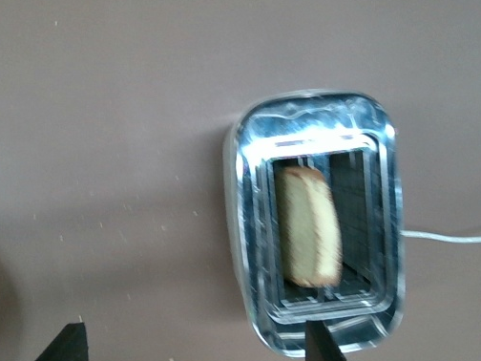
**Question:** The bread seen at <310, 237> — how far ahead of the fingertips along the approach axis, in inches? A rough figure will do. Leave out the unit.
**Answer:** 6

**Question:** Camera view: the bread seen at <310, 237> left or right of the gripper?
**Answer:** right

